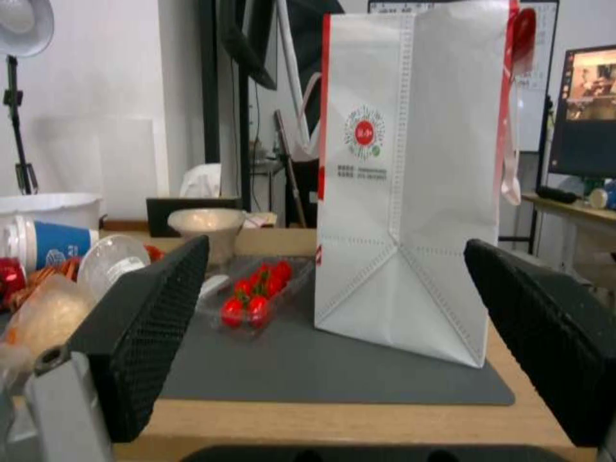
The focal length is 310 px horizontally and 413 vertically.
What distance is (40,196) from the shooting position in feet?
2.27

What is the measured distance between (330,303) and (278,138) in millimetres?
2401

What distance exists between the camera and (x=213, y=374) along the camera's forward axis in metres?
0.32

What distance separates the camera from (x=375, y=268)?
35.4 centimetres

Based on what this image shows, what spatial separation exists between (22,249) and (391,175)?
0.55 m

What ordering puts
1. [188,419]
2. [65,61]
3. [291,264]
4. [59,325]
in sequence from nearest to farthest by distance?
[188,419] < [59,325] < [291,264] < [65,61]

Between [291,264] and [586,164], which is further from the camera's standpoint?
[586,164]

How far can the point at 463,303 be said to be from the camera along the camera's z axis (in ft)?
1.04

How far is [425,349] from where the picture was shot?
1.113 feet

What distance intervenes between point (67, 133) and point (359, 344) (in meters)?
0.92

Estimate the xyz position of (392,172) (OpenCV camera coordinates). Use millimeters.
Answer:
(93, -50, 336)

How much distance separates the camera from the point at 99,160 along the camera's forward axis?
0.86 m

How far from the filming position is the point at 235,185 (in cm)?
135.3

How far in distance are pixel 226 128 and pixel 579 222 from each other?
1.36 m

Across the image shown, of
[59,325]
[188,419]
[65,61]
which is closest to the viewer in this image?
[188,419]

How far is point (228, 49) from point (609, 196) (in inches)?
54.08

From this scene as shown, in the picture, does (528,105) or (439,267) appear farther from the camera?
(528,105)

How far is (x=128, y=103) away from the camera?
0.83 meters

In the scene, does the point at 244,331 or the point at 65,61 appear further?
the point at 65,61

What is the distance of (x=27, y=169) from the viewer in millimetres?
753

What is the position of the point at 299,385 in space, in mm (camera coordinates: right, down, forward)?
(-7, 109, 300)

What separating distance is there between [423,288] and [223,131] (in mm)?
968

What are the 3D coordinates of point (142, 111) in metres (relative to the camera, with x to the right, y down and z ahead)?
(-0.444, -0.249, 0.833)
